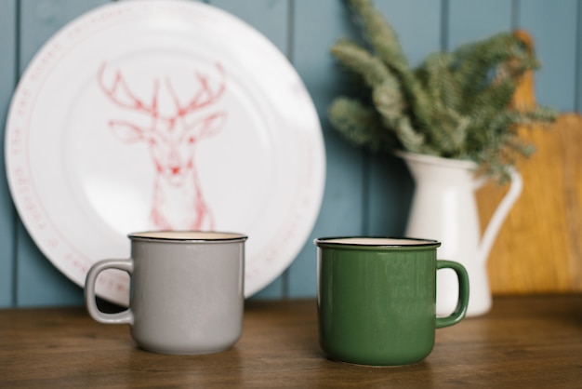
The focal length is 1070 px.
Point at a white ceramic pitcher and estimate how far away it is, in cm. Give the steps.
Pixel: (455, 223)
Edge pixels: (440, 158), (477, 315)
Size in the image = sqrt((477 - 440)^2 + (315 - 158)^2) = 161 px
Actual size: about 15.6 cm
Distance = focal length * actual size / size in the image = 1070 * 15.6 / 161 = 103.7 cm
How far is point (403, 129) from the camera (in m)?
1.020
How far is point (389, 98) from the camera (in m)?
1.024
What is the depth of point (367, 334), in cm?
80.6
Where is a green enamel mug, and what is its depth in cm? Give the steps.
Pixel: (381, 299)
Edge pixels: (318, 299), (467, 297)
Size in the image = sqrt((467 - 318)^2 + (299 - 297)^2) = 149 px
Actual size: about 11.3 cm
Distance = focal length * actual size / size in the image = 1070 * 11.3 / 149 = 81.1 cm
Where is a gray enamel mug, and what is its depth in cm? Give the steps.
Pixel: (179, 290)
Edge pixels: (85, 296), (243, 287)
Size in the image = sqrt((243 - 85)^2 + (296 - 287)^2) = 158 px
Actual size: about 12.4 cm
Distance = focal length * actual size / size in the image = 1070 * 12.4 / 158 = 84.0 cm
